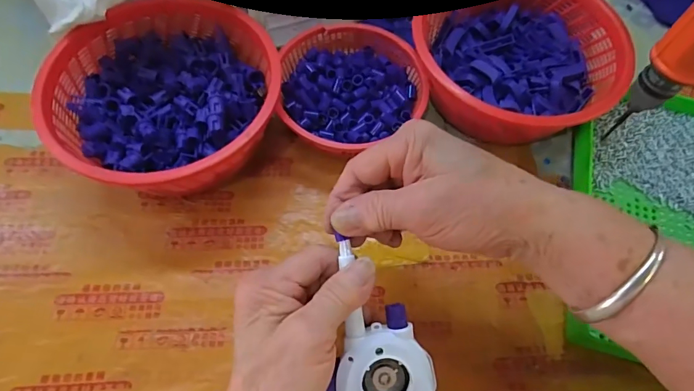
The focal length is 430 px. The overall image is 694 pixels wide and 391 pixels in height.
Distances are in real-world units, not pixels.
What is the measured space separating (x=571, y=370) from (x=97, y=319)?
14.09 inches

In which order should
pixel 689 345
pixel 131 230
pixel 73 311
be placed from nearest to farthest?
pixel 689 345
pixel 73 311
pixel 131 230

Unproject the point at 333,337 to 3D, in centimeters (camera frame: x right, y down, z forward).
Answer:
(-0.7, 7.6, 23.1)

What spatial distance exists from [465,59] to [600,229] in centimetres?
23.6

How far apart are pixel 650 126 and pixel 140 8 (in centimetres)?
47.0

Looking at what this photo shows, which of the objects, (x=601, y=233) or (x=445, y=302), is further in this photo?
(x=445, y=302)

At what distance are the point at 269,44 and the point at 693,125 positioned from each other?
0.389 meters

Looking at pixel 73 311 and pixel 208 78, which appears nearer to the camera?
pixel 73 311

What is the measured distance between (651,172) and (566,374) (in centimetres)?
19.4

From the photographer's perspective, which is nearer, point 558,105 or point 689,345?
point 689,345

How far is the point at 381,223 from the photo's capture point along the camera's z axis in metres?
0.244

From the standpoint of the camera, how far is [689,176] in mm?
378

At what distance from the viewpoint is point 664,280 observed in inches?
8.27

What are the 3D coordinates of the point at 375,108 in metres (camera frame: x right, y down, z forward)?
(0.025, -0.077, 0.383)

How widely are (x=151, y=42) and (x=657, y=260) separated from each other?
1.335 ft

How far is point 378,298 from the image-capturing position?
342mm

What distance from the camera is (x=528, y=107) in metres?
0.369

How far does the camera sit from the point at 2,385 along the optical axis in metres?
0.303

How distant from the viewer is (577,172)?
1.247 ft

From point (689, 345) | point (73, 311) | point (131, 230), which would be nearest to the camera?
point (689, 345)

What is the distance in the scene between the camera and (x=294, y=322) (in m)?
0.223

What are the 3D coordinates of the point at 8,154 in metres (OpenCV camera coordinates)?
(-0.304, -0.037, 0.387)

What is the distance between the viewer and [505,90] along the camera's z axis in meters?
0.383
